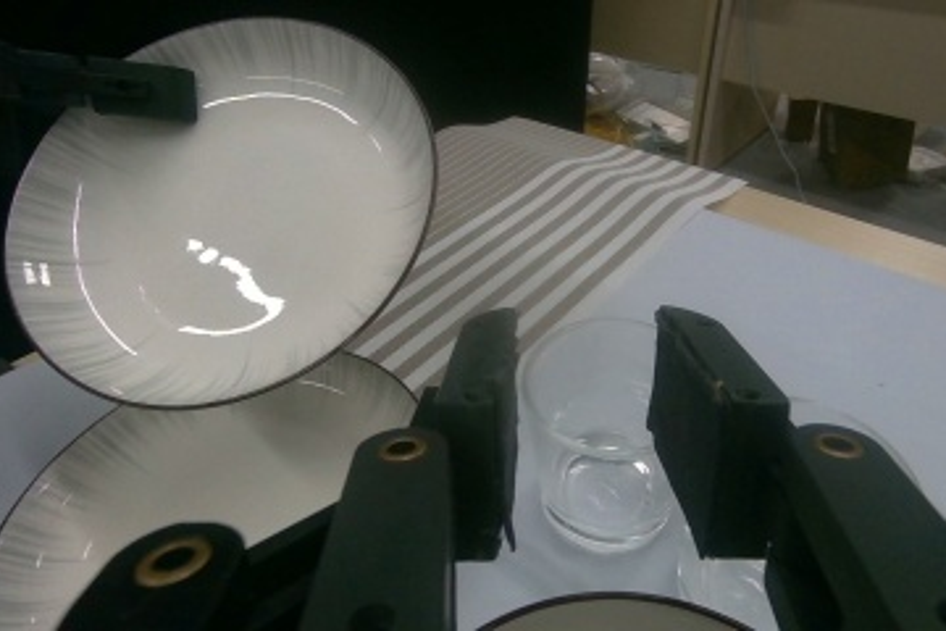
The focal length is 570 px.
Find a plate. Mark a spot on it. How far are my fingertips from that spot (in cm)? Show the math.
Where the fingertips would meet: pixel (581, 350), depth ≈ 11.2 cm
Plate: pixel (214, 237), depth ≈ 26.3 cm
Forward = object depth - fingertip depth = 26.3 - 11.2 = 15.1 cm
Right of the fingertips ≈ -15.8 cm
Down from the fingertips ≈ -4.3 cm
Total distance = √(forward² + right² + down²) = √(15.1² + (-15.8)² + (-4.3)²) = 22.3 cm
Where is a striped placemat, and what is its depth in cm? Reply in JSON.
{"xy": [561, 203], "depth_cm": 49.7}
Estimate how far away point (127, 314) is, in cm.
24.4
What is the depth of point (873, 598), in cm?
4.8
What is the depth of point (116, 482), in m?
0.268
